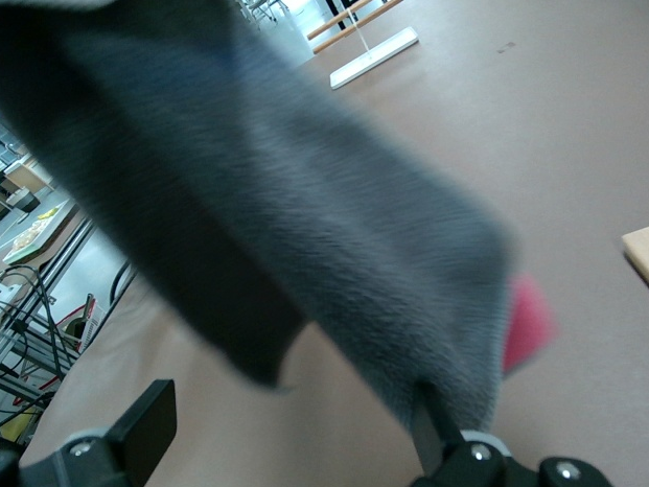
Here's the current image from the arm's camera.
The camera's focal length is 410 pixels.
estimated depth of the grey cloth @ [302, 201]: 146 mm.
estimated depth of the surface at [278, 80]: 152 mm.
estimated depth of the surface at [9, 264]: 1591 mm.
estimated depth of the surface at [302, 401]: 414 mm.
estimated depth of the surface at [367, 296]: 143 mm.
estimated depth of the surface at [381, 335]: 145 mm.
